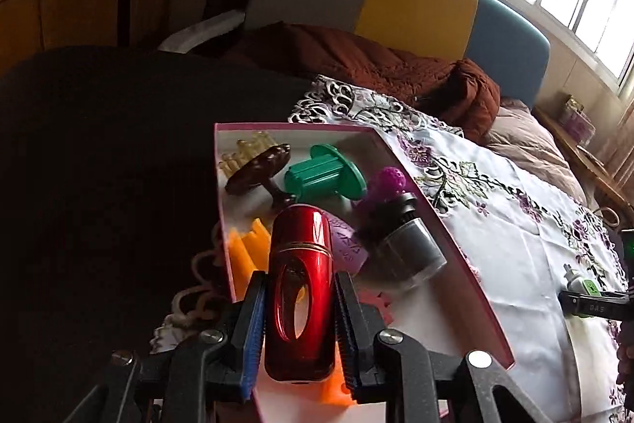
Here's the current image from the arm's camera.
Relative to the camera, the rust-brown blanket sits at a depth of sixty-seven centimetres.
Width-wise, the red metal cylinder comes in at two centimetres.
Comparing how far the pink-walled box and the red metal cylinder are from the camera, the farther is the pink-walled box.
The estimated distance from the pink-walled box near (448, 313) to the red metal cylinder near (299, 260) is eighteen centimetres.
